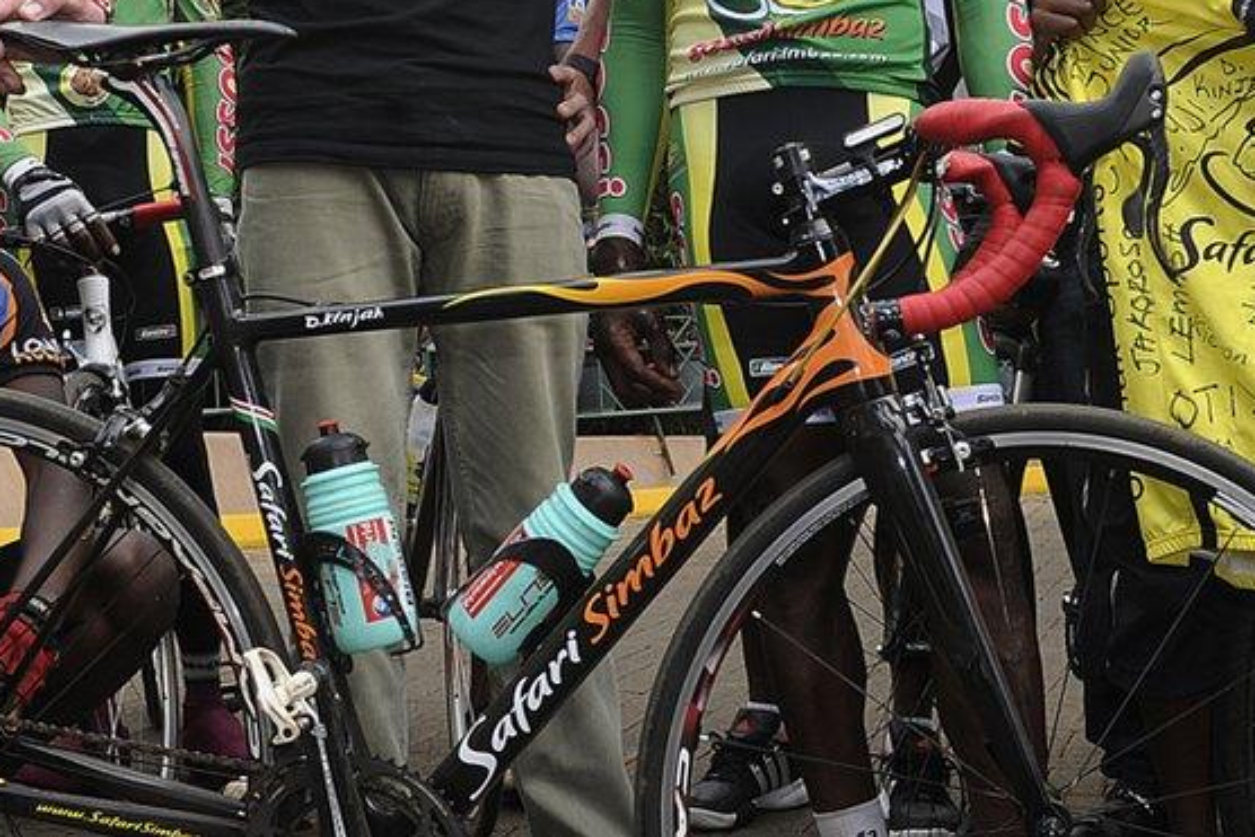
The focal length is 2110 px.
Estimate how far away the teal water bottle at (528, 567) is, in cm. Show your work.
Endpoints: (629, 479), (463, 649)
Actual size ~ 34.3 cm
Apparent size = sqrt((629 - 463)**2 + (649 - 479)**2) = 238 px
Depth = focal length * actual size / apparent size = 2110 * 34.3 / 238 = 304.1 cm
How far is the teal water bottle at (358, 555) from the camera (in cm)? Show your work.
Endpoints: (327, 428), (383, 655)
Actual size ~ 34.2 cm
Apparent size = sqrt((383 - 327)**2 + (655 - 428)**2) = 234 px
Depth = focal length * actual size / apparent size = 2110 * 34.2 / 234 = 308.4 cm
